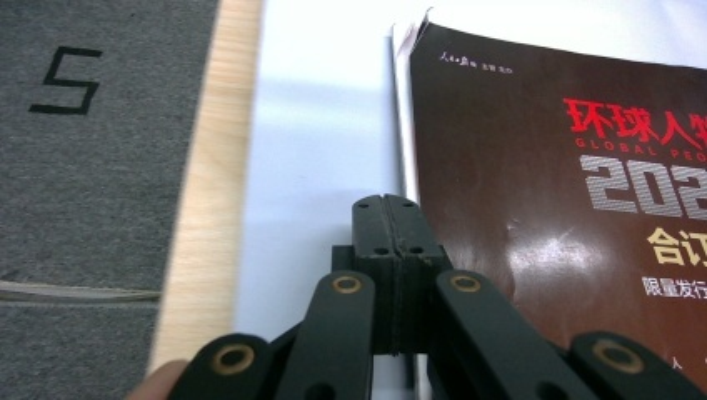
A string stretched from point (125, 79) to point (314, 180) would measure 114.0cm.
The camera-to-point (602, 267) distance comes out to 10.9cm.
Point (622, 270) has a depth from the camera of 11.0cm.
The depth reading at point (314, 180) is 10.6cm.
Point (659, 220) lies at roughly 12.6cm from the camera.
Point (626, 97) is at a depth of 16.3cm.
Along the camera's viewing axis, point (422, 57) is 14.7cm out.
